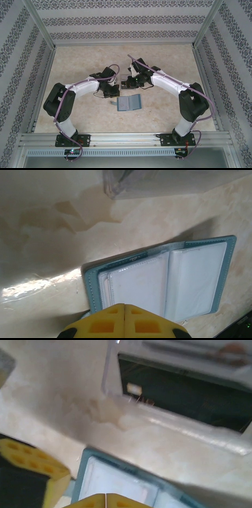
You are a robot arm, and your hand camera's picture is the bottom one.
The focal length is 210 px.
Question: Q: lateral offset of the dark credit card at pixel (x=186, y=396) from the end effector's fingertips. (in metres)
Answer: right: 0.050m

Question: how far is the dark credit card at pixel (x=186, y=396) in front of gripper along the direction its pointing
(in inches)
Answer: 2.3in

